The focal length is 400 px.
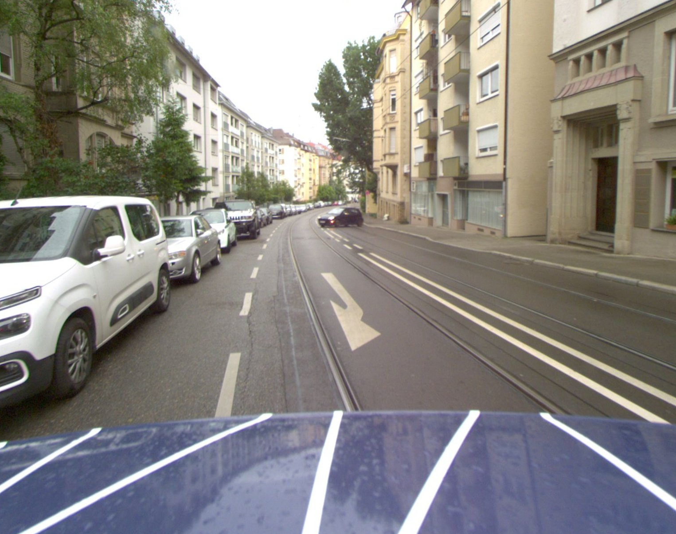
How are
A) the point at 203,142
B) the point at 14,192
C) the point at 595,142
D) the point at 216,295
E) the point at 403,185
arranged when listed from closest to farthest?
1. the point at 216,295
2. the point at 595,142
3. the point at 14,192
4. the point at 403,185
5. the point at 203,142

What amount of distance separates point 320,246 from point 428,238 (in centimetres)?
544

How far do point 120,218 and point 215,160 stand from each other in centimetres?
3902

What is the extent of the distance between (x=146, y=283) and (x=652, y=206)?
11.6 metres

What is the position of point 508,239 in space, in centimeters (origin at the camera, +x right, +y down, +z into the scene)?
(725, -121, 1707)

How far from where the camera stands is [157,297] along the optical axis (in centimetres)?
606

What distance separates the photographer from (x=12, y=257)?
16.0ft

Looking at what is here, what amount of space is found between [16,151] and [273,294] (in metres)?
9.93

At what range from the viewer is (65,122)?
15.1 metres

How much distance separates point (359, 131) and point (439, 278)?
42374 mm

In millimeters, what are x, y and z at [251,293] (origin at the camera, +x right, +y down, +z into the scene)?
(-1677, 476, 7995)

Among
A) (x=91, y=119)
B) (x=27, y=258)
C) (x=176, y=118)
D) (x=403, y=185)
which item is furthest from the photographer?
(x=403, y=185)

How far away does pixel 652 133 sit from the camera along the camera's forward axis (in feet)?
32.4

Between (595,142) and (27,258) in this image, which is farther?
(595,142)

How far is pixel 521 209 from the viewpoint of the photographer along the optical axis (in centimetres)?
1687

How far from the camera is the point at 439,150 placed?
2429cm

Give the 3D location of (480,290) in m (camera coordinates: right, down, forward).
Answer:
(2.76, 0.42, 7.93)

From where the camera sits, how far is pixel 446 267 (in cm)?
1075

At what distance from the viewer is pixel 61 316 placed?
11.4 ft

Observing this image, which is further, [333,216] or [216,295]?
[333,216]

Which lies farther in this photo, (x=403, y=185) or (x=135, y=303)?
(x=403, y=185)

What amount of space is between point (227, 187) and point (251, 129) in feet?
62.5

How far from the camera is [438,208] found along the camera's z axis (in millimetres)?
25006
